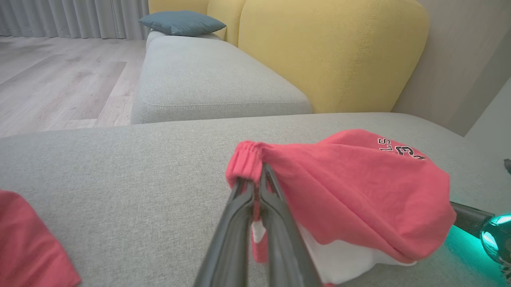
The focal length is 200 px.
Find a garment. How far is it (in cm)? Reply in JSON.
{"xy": [364, 186], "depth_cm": 14.9}
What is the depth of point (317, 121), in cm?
42.3
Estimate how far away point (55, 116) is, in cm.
95.8
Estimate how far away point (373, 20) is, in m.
0.520
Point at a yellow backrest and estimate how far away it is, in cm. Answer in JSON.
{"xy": [341, 45], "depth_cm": 58.5}
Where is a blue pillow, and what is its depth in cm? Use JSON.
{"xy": [180, 23], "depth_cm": 131.1}
